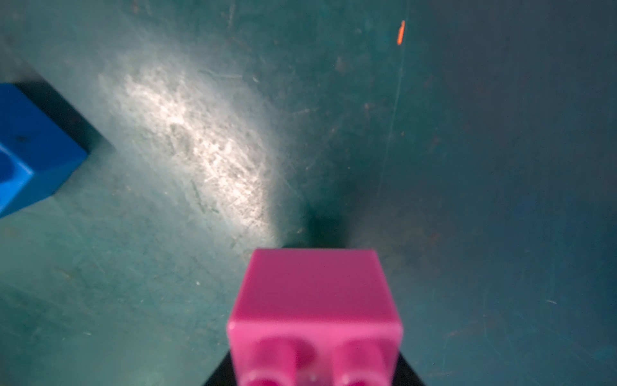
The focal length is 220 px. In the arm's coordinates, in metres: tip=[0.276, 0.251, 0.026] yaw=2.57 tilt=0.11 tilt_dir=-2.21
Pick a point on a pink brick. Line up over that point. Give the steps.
Pink brick: at (299, 317)
Going straight down, the gripper lands at: (316, 280)
Offset right in the image ≈ -0.007 m
Offset up in the image ≈ 0.033 m (measured in the arm's xy plane; from this camera angle, the point appears below the landing spot)
Image right, in the arm's axes = (cos(yaw), sin(yaw)) = (cos(2.57), sin(2.57)) = (-0.841, 0.541)
Image up, in the arm's axes = (-sin(yaw), cos(yaw)) = (-0.541, -0.841)
Move = offset right * image right + offset up * image up = -0.007 * (-0.841, 0.541) + 0.033 * (-0.541, -0.841) = (-0.012, -0.032) m
Target = tip + move = (0.276, 0.251) + (-0.012, -0.032) = (0.264, 0.219) m
Distance to move = sqrt((-0.012)^2 + (-0.032)^2) = 0.034 m
Lined up before moving (within 0.02 m)? 0.034 >= 0.02, so no
